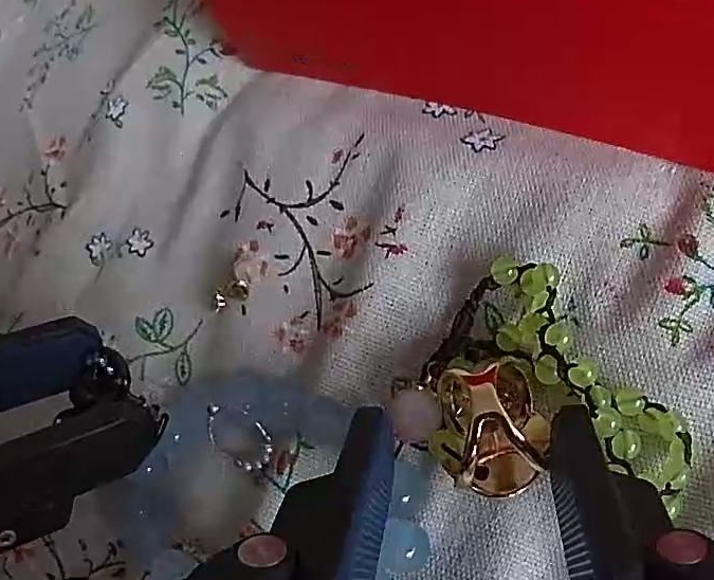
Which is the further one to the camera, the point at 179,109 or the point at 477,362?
the point at 179,109

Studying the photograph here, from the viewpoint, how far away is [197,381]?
16.3cm

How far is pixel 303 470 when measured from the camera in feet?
0.469

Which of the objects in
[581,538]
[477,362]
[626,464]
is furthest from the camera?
[477,362]

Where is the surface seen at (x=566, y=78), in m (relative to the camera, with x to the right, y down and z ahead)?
(0.044, -0.045, 0.129)

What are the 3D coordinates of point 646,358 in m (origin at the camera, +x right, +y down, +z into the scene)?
(0.058, 0.014, 0.122)

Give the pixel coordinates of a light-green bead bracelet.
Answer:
(548, 342)

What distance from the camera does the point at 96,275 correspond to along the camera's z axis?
0.185 m

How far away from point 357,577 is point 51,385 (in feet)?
0.311

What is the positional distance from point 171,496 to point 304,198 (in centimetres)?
8.3

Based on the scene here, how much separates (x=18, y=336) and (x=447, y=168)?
109 millimetres

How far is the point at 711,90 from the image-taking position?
0.355 ft

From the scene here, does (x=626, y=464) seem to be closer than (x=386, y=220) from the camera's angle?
Yes

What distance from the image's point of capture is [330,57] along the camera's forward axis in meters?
0.168

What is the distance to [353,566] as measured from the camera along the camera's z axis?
0.270 feet

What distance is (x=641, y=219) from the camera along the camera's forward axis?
0.438 feet

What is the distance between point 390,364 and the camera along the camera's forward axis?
0.145 m

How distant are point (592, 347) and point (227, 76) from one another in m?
0.140
